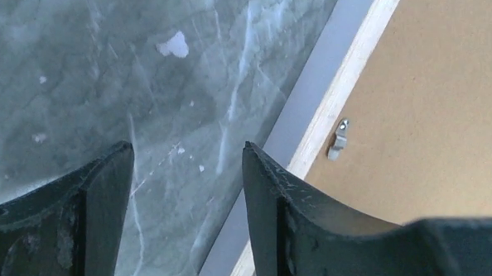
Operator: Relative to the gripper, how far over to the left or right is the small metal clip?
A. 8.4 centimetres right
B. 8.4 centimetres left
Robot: A. 8.4 centimetres right
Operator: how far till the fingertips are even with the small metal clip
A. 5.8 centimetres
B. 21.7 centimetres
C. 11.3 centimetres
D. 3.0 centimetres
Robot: D. 3.0 centimetres
